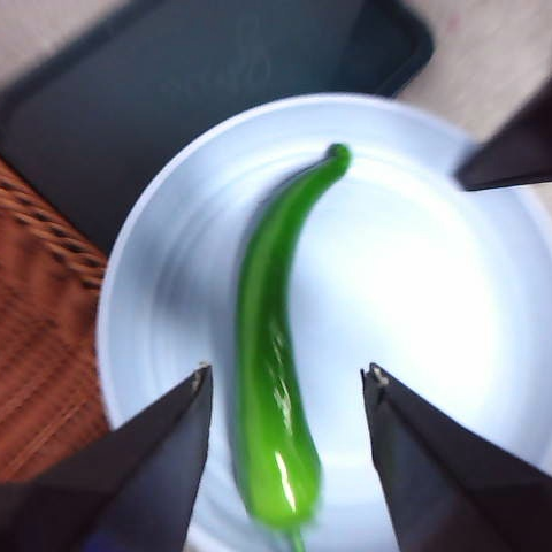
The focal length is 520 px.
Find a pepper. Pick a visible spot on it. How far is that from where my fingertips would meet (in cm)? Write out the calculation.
Where the fingertips would meet: pixel (290, 382), depth ~ 13.3 cm
Pepper: pixel (276, 368), depth ~ 21.2 cm
Ahead = object depth - fingertip depth = 21.2 - 13.3 = 7.9 cm
Right of the fingertips ~ -0.6 cm
Down from the fingertips ~ 1.1 cm
Distance = sqrt(ahead**2 + right**2 + down**2) = sqrt(7.9**2 + (-0.6)**2 + 1.1**2) = 8.0 cm
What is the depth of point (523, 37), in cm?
38.2
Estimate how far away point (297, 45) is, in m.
0.346
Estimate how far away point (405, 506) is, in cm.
10.2
